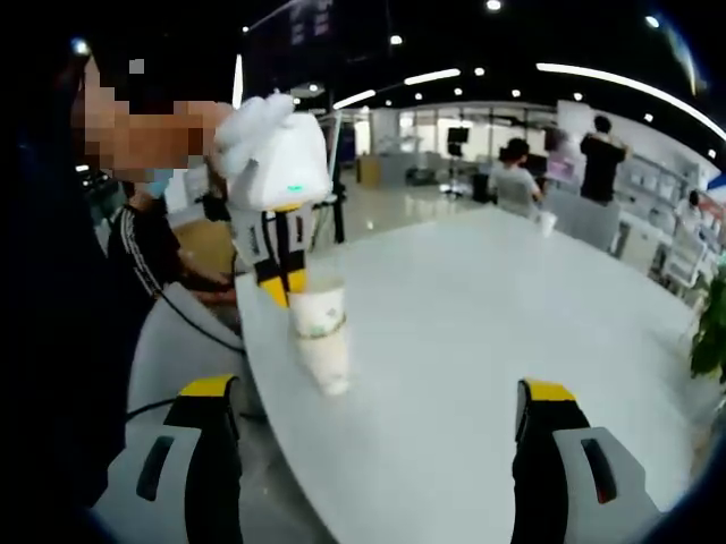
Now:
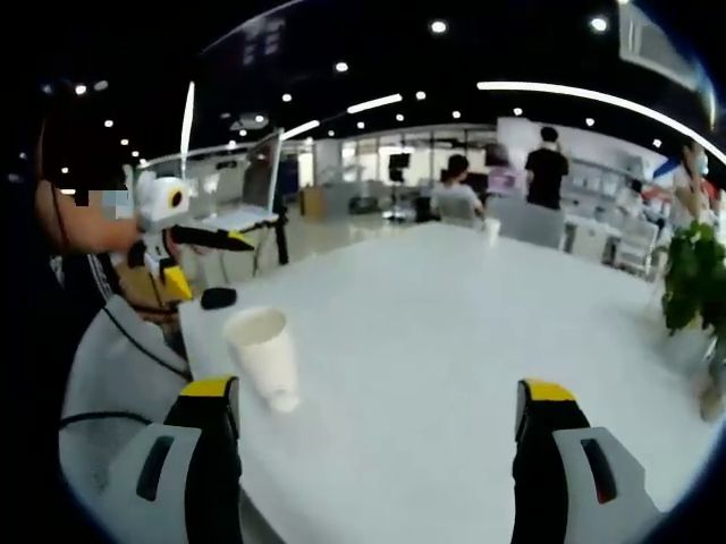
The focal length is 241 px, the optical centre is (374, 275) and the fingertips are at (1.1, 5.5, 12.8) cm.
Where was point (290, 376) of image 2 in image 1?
[343, 359]
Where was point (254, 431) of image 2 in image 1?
[306, 414]
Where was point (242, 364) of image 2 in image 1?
[298, 344]
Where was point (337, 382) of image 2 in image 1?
[384, 370]
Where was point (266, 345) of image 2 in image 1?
[323, 326]
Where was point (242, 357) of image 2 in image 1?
[299, 337]
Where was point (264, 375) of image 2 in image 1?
[320, 357]
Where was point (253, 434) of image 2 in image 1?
[304, 413]
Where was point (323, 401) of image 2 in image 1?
[370, 388]
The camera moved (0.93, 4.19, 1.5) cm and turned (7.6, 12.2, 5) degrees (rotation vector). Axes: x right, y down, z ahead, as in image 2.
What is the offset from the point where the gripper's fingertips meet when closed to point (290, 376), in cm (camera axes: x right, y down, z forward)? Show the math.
Same point in image 1: (343, 359)
Lens distortion: too large to triangulate
Depth ≈ 22.4 cm
Right of the camera ≈ -8.7 cm
Down from the camera ≈ 10.6 cm
Offset = (right, down, depth) - fingertips = (-8.7, 10.6, 22.4) - (1.1, 5.5, 12.8) = (-9.8, 5.1, 9.6) cm
Between the fingers? no
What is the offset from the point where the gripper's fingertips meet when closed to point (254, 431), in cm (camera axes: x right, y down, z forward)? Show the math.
Same point in image 1: (306, 414)
Lens distortion: too large to triangulate
Depth ≈ 20.9 cm
Right of the camera ≈ -13.9 cm
Down from the camera ≈ 18.0 cm
Offset = (right, down, depth) - fingertips = (-13.9, 18.0, 20.9) - (1.1, 5.5, 12.8) = (-15.0, 12.5, 8.1) cm
Between the fingers? no
